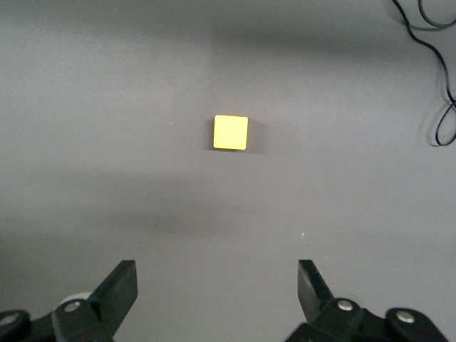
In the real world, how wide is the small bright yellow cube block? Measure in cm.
5.1
